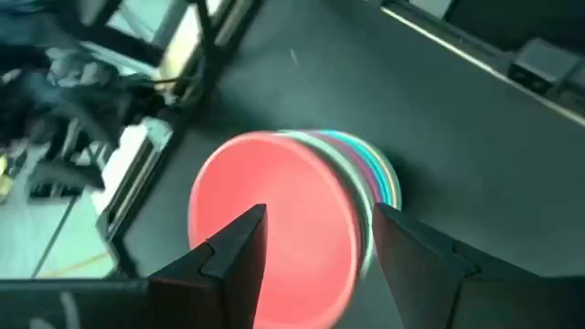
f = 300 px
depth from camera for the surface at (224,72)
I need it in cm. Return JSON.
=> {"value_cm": 55.5}
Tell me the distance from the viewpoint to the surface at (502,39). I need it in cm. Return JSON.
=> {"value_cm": 32.2}
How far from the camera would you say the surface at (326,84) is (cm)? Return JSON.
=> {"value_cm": 43.5}
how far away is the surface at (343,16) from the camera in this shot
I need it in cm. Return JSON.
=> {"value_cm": 43.0}
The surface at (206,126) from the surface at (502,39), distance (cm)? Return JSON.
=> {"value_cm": 47.5}
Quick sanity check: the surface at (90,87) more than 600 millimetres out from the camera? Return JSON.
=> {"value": false}
